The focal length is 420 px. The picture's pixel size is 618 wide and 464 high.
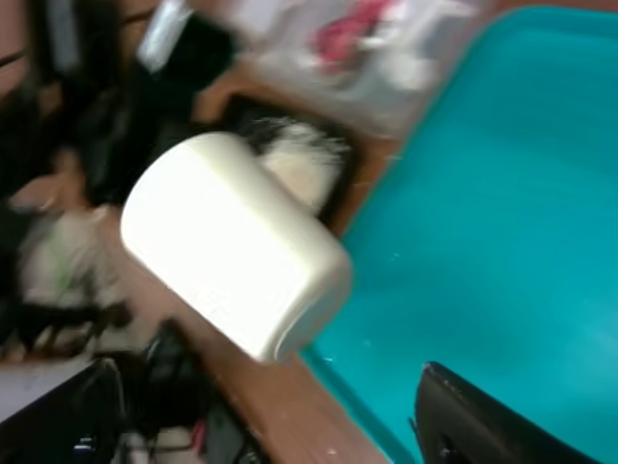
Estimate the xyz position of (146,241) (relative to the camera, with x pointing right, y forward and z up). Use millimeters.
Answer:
(-67, 166, -4)

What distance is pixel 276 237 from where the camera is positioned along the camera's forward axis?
0.530 ft

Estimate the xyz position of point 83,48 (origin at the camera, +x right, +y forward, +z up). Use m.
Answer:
(-0.145, 0.253, 0.118)

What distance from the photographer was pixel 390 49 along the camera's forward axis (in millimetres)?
470

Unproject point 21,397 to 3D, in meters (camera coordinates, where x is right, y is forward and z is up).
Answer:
(-0.254, 0.343, -0.147)

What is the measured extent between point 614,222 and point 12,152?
42.8 cm

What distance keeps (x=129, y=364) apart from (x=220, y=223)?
0.360m

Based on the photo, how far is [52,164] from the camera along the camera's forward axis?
0.265 meters

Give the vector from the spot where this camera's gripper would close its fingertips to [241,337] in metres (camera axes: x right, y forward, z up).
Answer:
(-0.017, 0.068, -0.007)

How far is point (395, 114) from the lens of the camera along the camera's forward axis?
46.3 cm

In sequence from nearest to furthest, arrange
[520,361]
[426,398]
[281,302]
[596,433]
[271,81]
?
1. [426,398]
2. [281,302]
3. [596,433]
4. [520,361]
5. [271,81]

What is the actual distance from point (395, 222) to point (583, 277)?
0.166 metres

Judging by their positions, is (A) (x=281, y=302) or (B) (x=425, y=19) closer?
(A) (x=281, y=302)

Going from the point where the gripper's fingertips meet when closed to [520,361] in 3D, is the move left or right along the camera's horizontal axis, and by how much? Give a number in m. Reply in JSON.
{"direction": "right", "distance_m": 0.176}

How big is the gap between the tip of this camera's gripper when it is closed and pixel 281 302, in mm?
61

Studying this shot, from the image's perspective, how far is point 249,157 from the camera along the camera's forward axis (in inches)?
7.45

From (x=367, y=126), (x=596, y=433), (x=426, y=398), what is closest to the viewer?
(x=426, y=398)

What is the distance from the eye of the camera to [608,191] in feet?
1.121

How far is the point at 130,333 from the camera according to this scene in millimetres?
700

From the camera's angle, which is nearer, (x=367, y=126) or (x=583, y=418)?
(x=583, y=418)

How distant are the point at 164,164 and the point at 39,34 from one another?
0.165m

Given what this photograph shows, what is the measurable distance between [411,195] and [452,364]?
16.7 cm

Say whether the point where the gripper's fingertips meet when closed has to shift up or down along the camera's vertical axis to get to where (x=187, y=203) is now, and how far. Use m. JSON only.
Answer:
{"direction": "up", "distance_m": 0.046}

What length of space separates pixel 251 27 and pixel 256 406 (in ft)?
1.716

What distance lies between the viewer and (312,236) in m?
0.169

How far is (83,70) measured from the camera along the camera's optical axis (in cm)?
25.8

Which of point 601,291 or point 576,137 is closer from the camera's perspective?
point 601,291
